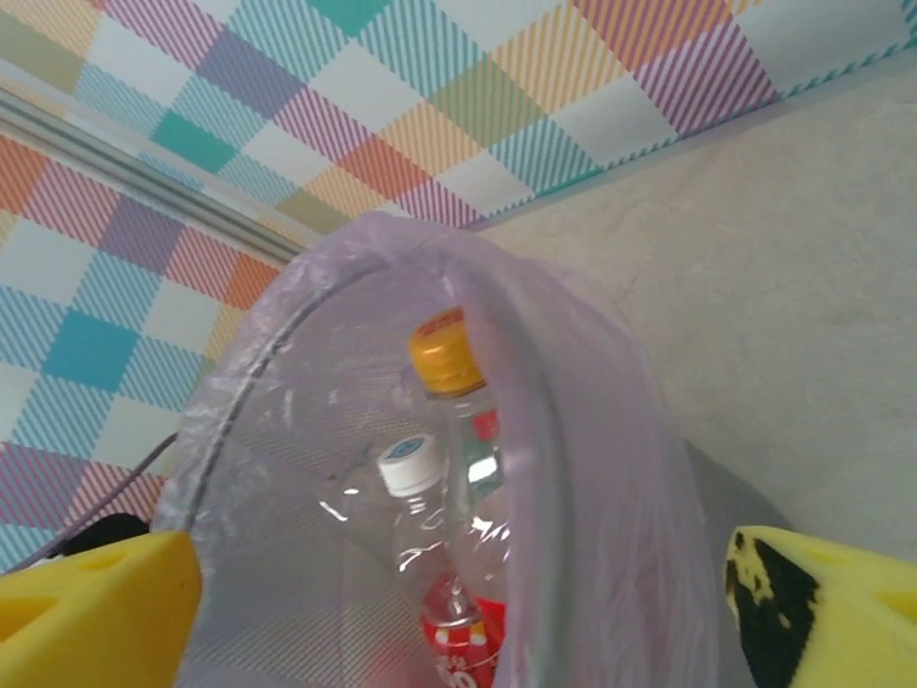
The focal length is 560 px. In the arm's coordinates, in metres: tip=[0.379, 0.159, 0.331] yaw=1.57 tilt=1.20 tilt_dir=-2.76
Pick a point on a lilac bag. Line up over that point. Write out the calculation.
Lilac bag: at (612, 586)
Spot straight below the gripper: (905, 667)
Offset right in the image ≈ -0.008 m
Offset up in the image ≈ 0.005 m
Image right, in the arm's axes = (cos(yaw), sin(yaw)) = (cos(1.57), sin(1.57)) = (0.001, 1.000)
Image up, in the arm's axes = (-sin(yaw), cos(yaw)) = (-1.000, 0.001)
Move = offset right × image right + offset up × image up = -0.008 × (0.001, 1.000) + 0.005 × (-1.000, 0.001) = (-0.005, -0.008) m
New position = tip + move = (0.379, 0.159) + (-0.005, -0.008) = (0.374, 0.151) m
Distance to move = √((-0.005)² + (-0.008)²) = 0.009 m
Lined up to begin with (within 0.02 m)? 0.009 < 0.02, so yes
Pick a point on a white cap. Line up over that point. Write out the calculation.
White cap: at (411, 465)
Spot straight below the gripper: (905, 667)
Offset right in the image ≈ -0.119 m
Offset up in the image ≈ 0.077 m
Image right, in the arm's axes = (cos(yaw), sin(yaw)) = (cos(1.57), sin(1.57)) = (0.001, 1.000)
Image up, in the arm's axes = (-sin(yaw), cos(yaw)) = (-1.000, 0.001)
Move = offset right × image right + offset up × image up = -0.119 × (0.001, 1.000) + 0.077 × (-1.000, 0.001) = (-0.077, -0.119) m
New position = tip + move = (0.379, 0.159) + (-0.077, -0.119) = (0.302, 0.040) m
Distance to move = √((-0.077)² + (-0.119)²) = 0.142 m
Lined up to begin with (within 0.02 m)? 0.142 ≥ 0.02, so no
